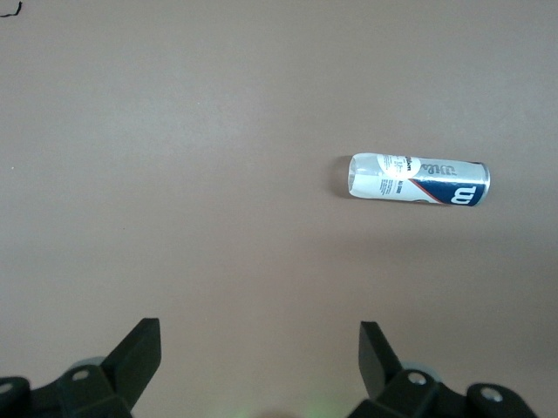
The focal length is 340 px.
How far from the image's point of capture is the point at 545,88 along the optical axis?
1.873 ft

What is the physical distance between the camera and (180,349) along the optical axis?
0.677m

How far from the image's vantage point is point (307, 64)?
57.6cm

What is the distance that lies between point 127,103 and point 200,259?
0.311 meters

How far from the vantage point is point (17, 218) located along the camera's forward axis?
63.8 centimetres

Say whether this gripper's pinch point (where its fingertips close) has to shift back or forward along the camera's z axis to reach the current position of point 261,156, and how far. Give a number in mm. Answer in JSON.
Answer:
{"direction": "forward", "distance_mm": 441}

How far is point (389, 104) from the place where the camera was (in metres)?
0.584

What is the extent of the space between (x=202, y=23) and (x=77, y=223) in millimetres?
432

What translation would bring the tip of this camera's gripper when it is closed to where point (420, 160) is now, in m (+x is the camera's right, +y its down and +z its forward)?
(0.235, -0.147, 0.380)

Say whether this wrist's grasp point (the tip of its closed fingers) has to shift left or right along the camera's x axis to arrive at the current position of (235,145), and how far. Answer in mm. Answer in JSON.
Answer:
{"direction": "left", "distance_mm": 72}

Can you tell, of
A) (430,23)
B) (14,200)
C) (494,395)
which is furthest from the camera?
(14,200)

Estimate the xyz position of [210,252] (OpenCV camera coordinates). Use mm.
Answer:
(-135, 76, 639)

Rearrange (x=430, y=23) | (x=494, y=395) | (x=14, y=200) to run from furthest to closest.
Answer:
(x=14, y=200) > (x=430, y=23) > (x=494, y=395)

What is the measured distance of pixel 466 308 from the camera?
643 mm

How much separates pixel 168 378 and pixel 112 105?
0.544 metres

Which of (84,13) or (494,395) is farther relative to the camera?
(84,13)

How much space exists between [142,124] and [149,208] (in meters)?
0.153

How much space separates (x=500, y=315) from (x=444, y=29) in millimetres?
533

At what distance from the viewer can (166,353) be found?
0.679 metres

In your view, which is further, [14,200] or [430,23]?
[14,200]

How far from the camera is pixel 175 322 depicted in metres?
0.667

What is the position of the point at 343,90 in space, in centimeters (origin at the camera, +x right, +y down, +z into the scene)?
(10.7, -21.2, 58.2)

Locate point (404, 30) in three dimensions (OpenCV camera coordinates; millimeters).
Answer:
(205, -306, 561)

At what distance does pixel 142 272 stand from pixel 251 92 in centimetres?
39.5

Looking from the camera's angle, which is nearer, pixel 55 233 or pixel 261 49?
pixel 261 49

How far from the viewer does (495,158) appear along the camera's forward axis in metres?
0.594

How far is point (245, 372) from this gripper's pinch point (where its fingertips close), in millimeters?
583
